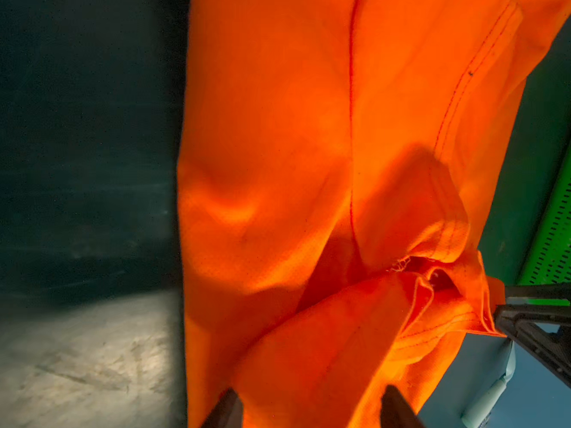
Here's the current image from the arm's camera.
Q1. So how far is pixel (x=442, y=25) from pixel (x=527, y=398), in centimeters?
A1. 80 centimeters.

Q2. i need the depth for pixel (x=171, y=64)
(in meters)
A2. 0.09 meters.

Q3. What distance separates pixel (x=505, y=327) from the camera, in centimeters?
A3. 21 centimeters.

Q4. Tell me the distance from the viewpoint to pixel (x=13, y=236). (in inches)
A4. 3 inches.

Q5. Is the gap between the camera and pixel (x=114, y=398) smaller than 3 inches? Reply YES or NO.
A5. NO.

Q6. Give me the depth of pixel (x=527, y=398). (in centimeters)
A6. 58 centimeters.

